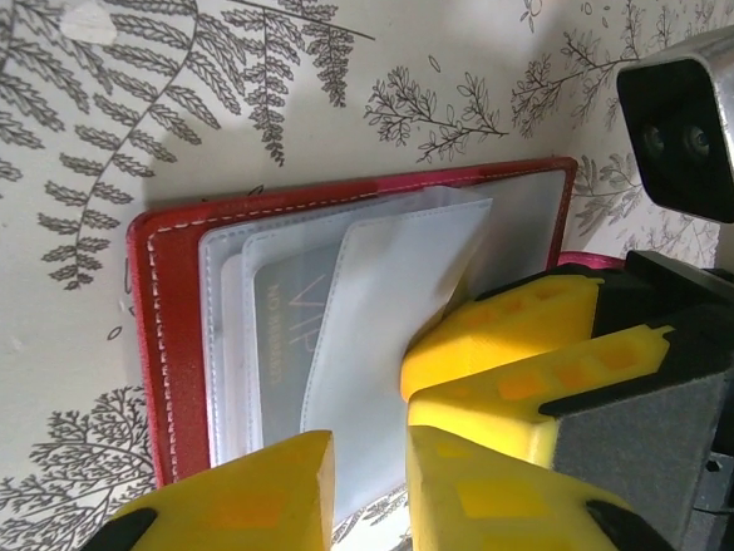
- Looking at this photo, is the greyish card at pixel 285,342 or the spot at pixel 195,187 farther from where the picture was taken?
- the greyish card at pixel 285,342
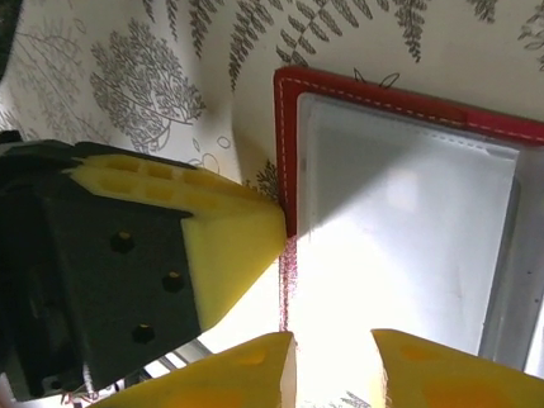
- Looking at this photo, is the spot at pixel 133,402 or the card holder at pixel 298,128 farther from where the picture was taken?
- the card holder at pixel 298,128
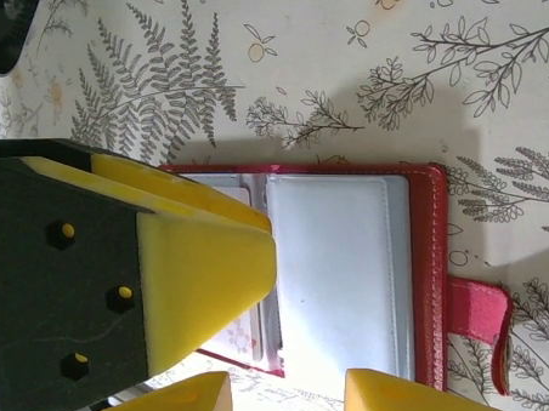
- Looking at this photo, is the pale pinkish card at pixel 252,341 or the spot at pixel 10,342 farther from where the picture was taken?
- the pale pinkish card at pixel 252,341
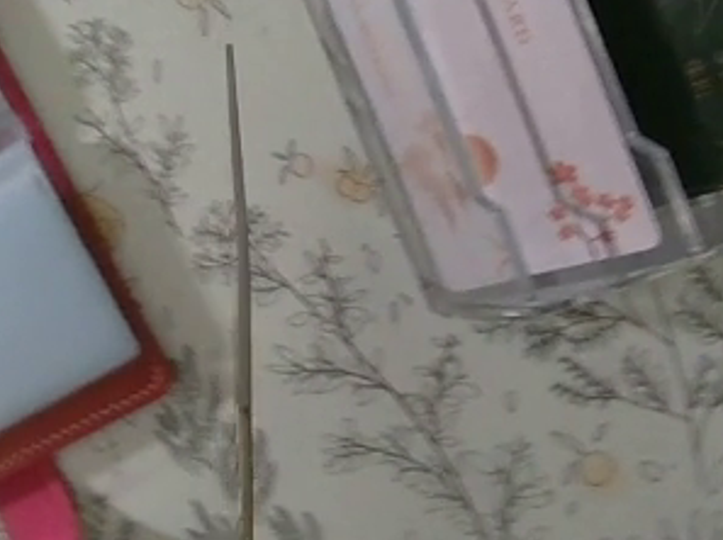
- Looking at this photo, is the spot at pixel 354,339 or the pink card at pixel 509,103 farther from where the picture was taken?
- the spot at pixel 354,339
